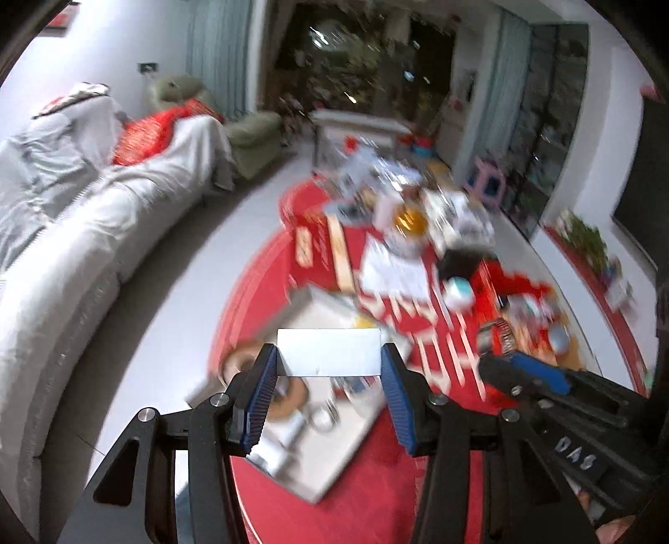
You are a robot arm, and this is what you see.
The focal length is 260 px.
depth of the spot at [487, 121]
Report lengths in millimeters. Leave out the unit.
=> 1821
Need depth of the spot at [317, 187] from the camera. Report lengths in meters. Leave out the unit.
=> 1.032
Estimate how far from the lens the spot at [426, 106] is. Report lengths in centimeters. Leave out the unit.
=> 300.4
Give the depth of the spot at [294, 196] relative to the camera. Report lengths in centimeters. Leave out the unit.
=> 95.7
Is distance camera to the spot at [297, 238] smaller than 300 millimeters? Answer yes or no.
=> no
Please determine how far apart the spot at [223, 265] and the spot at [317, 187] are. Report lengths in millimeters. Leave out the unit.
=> 560
